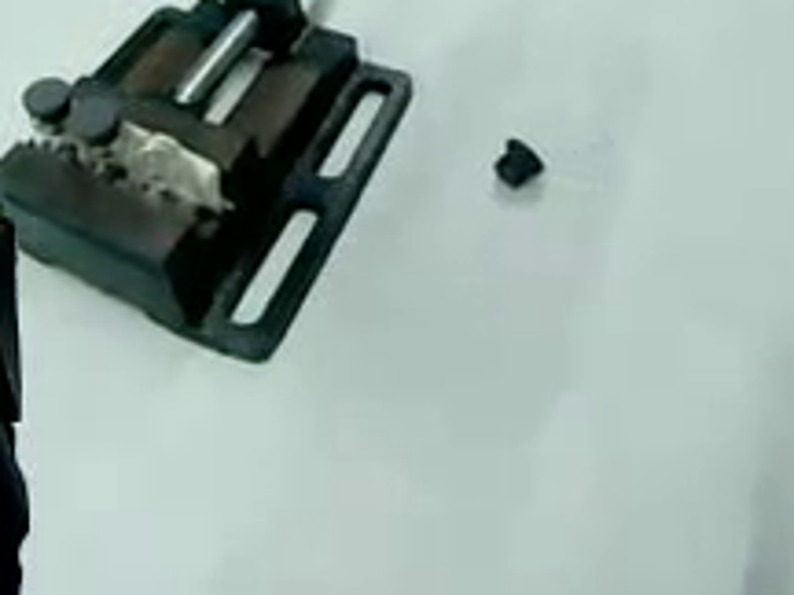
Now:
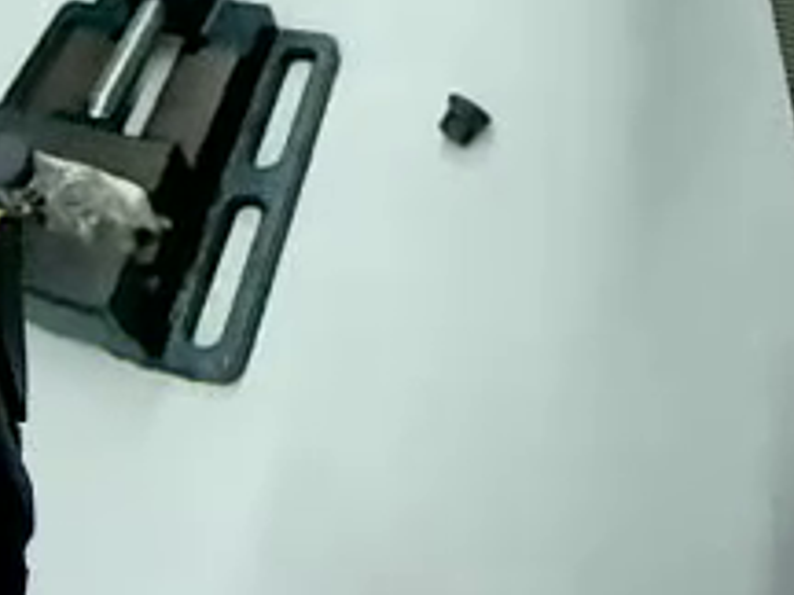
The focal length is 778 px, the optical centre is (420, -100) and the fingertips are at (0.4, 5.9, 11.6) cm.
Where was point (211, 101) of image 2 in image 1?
[289, 107]
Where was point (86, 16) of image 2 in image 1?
[180, 20]
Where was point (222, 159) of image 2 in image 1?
[288, 164]
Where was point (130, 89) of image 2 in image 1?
[216, 86]
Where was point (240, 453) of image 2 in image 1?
[262, 435]
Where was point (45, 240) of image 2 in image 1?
[113, 197]
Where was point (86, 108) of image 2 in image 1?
[173, 93]
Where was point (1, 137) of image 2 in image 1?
[91, 101]
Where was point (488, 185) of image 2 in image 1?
[534, 226]
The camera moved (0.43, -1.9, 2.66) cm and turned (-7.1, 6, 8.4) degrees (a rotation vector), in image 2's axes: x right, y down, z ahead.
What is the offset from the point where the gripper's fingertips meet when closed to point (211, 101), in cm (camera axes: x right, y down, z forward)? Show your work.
In image 1: (289, 107)
Lens distortion: small
Without the rotation = (289, 107) rotated by (7.1, -6, -8.4) degrees = (233, 33)
Disparity in y = 33 - 101 = -68 px
Pixels from centre = 33 - (-100) = 133 px
Depth = (focal length · move down - pixels from centre · move ahead) / disparity = (778 · (-1.9) - 133 · 2.66) / (-68) = (-1478.2 - 353.78) / (-68) = -1831.98 / (-68) = 26.9 cm
Right of the camera ≈ -7.6 cm
Down from the camera ≈ 7.3 cm
From the fingertips = (right, down, depth) - fingertips = (-7.6, 7.3, 26.9) - (0.4, 5.9, 11.6) = (-8.0, 1.4, 15.3) cm
Would the fingertips close on that exact spot? no
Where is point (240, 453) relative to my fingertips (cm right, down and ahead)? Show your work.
In image 1: (262, 435)
Lens distortion: too large to triangulate
Depth by eye ≈ 18.6 cm
Right of the camera ≈ -5.4 cm
Down from the camera ≈ 16.7 cm
From the fingertips = (right, down, depth) - fingertips = (-5.4, 16.7, 18.6) - (0.4, 5.9, 11.6) = (-5.8, 10.8, 7.0) cm
Would the fingertips close on that exact spot? no
